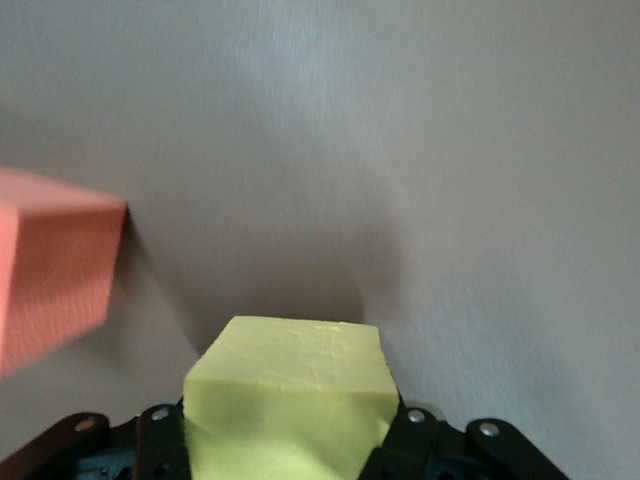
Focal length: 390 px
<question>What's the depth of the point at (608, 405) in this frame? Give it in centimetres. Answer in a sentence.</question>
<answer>The camera depth at the point at (608, 405) is 17.6 centimeters.</answer>
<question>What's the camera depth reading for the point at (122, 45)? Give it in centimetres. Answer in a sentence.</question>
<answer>The camera depth at the point at (122, 45) is 17.0 centimeters.</answer>
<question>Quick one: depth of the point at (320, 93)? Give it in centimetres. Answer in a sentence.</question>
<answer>From the lens, the point at (320, 93) is about 16.6 centimeters away.</answer>
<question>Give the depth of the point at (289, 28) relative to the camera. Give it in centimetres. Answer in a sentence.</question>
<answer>The distance from the camera to the point at (289, 28) is 16.3 centimeters.</answer>
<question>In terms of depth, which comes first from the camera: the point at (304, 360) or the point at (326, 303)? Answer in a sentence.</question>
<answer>Looking at the point at (304, 360) and the point at (326, 303), the camera sits closer to the point at (304, 360).</answer>
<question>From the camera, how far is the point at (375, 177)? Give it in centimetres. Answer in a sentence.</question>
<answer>Relative to the camera, the point at (375, 177) sits at a depth of 17.0 centimeters.</answer>
